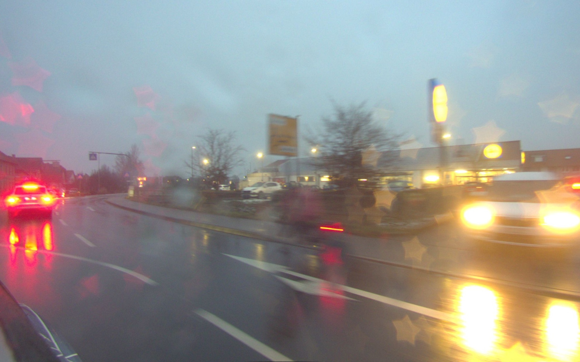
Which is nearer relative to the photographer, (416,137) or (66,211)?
(416,137)

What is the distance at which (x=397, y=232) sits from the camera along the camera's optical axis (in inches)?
336

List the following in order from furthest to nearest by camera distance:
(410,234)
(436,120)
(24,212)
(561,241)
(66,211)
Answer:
(66,211) > (24,212) > (436,120) > (410,234) > (561,241)

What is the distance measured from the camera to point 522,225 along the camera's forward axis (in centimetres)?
582

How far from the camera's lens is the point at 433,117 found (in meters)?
13.9

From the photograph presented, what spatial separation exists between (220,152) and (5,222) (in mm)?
18549

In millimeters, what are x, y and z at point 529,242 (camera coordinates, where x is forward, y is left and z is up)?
(5787, -4675, -1165)

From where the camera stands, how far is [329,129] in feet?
58.0

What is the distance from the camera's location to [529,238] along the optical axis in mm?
5784

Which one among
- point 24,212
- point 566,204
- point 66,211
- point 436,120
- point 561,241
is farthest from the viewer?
point 66,211

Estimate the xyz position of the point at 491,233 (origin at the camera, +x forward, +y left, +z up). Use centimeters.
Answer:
(632, -432, -110)

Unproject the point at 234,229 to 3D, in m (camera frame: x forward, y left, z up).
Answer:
(10.30, 1.75, -1.64)

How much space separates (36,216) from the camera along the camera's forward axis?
50.5 feet

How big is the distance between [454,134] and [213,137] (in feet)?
71.0

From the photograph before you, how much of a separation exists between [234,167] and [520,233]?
89.4ft

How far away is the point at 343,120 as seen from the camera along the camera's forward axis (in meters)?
15.7

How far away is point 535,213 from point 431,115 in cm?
913

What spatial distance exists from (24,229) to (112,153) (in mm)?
27718

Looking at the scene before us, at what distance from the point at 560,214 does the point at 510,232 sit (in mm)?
894

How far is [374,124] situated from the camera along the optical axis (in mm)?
16217

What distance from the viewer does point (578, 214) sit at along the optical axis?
5.79m

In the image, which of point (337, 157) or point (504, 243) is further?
point (337, 157)
